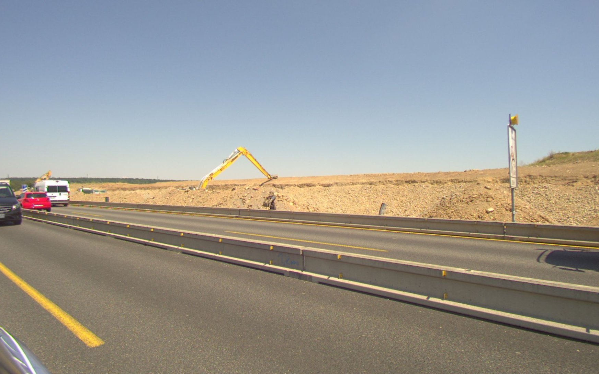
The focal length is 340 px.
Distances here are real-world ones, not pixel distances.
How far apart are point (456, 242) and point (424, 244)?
104 centimetres

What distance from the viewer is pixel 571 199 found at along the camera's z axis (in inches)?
1171

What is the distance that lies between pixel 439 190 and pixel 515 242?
99.8ft

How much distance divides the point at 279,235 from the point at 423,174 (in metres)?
34.5

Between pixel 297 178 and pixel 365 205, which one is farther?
pixel 297 178

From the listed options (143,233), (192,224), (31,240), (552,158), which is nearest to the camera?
(143,233)

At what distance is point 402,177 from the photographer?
141 ft

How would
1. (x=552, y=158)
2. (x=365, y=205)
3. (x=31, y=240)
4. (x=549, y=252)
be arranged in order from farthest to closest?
(x=552, y=158) > (x=365, y=205) > (x=31, y=240) > (x=549, y=252)

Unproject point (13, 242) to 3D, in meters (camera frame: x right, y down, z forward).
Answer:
(-8.60, 1.61, 10.19)

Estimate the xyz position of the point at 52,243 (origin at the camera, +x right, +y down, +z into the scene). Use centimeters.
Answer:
(-698, 156, 959)

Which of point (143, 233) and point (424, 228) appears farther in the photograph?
point (424, 228)

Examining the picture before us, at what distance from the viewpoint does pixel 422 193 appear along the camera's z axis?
38.6m

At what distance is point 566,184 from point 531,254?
31.0m

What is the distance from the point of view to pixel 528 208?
51.5ft

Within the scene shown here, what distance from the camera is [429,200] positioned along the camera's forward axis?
37364 millimetres

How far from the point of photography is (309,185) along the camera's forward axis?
51.6m

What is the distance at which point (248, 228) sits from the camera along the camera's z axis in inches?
522

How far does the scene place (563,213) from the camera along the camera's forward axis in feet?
94.3

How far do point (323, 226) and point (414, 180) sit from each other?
99.6 ft

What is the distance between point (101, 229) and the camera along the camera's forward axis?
11.3m

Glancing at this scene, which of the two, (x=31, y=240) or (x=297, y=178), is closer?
(x=31, y=240)

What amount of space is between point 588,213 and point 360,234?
26.7 metres

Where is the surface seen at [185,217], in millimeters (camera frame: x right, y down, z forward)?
(-6603, 1677, 19690)
